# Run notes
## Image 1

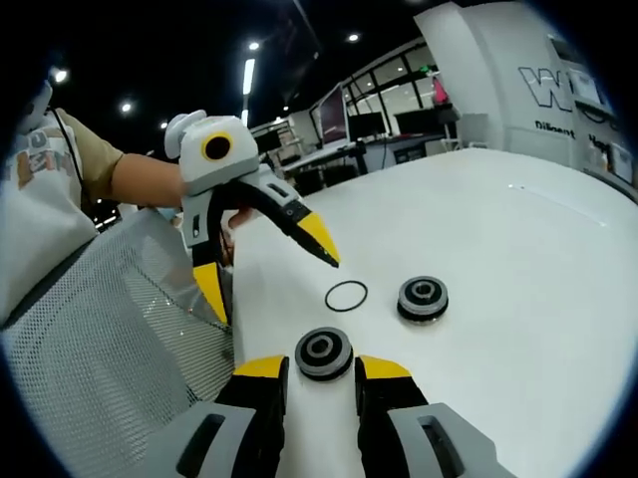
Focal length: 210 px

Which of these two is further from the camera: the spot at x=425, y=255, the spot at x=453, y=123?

spot at x=453, y=123

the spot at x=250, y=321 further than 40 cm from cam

no

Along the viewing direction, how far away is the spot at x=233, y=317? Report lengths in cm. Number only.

22.5

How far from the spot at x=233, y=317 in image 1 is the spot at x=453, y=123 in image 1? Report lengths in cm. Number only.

247.1

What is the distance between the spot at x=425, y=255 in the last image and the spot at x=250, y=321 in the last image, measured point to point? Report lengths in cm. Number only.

20.6

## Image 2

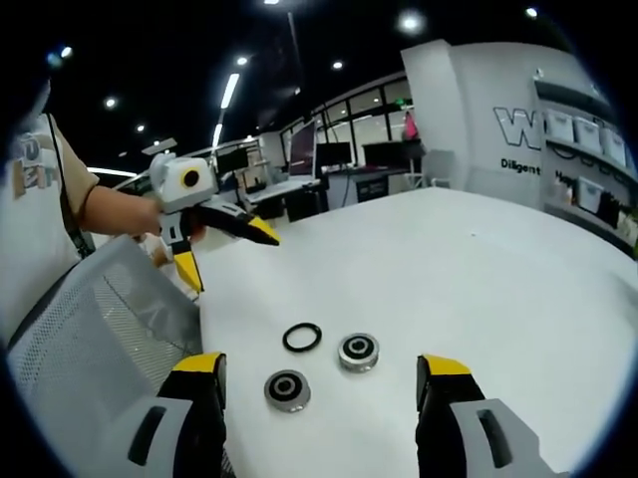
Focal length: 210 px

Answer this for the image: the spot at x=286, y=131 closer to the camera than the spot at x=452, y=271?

no

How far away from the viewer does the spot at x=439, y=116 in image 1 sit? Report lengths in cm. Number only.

158.4

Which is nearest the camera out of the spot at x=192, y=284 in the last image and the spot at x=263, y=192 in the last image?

spot at x=192, y=284 in the last image

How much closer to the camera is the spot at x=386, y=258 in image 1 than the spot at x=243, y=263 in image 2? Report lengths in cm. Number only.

21.1

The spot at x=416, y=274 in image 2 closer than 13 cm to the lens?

no

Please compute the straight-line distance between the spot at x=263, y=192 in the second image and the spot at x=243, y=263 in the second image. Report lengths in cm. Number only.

40.3

